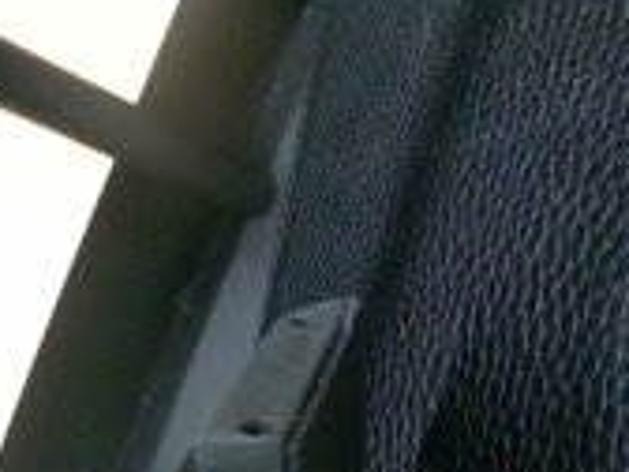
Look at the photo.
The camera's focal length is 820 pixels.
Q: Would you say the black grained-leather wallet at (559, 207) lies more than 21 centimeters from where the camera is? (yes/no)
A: No.
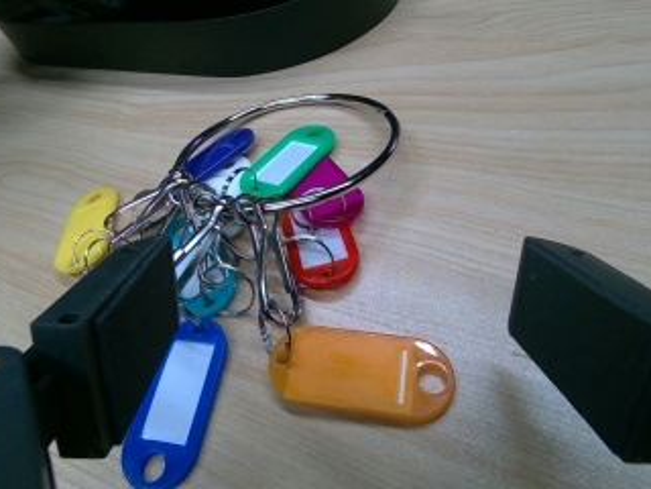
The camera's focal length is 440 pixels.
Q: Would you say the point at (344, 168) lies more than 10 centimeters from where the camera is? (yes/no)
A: Yes.
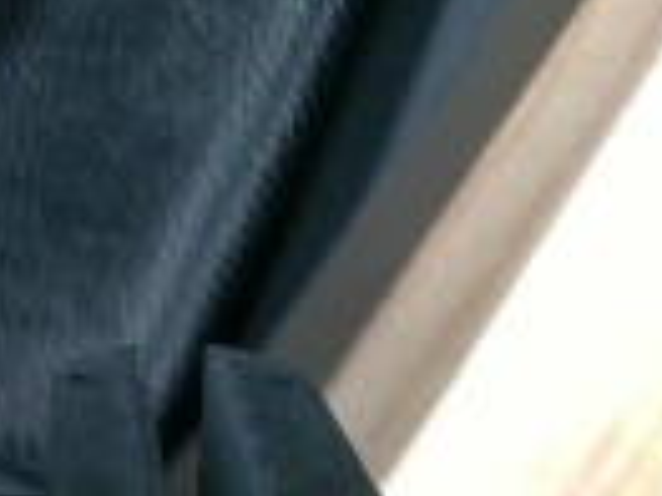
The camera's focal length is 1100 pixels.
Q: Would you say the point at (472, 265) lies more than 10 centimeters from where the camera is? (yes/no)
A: Yes.
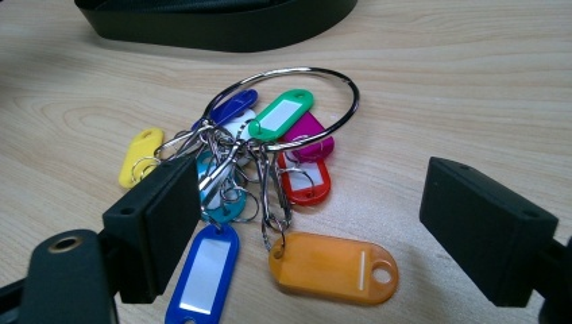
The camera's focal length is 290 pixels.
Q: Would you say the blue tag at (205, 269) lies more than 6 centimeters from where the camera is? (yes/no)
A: Yes.
